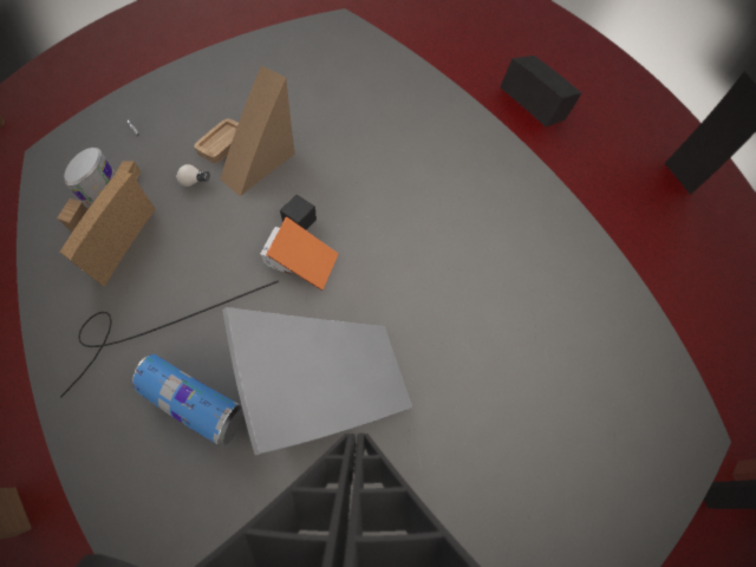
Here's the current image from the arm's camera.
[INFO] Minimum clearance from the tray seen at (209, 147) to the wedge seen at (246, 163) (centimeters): 3
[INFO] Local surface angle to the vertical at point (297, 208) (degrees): 90
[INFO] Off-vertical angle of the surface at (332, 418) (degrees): 39
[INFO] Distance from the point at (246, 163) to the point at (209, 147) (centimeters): 12
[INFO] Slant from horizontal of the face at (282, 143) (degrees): 90
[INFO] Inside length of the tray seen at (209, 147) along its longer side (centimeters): 7
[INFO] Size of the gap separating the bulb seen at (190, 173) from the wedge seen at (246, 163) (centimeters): 2
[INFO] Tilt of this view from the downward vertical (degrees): 24
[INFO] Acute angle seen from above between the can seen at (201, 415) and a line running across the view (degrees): 22
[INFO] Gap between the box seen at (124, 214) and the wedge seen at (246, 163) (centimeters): 12
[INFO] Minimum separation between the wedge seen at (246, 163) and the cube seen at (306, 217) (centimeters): 9
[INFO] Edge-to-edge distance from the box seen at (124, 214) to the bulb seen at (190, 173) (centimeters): 5
